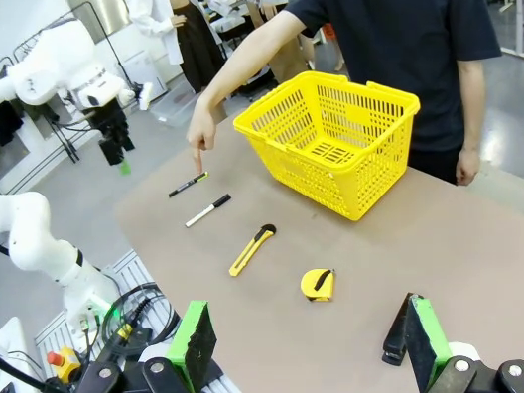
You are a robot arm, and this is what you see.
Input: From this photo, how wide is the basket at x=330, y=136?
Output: 14.6 inches
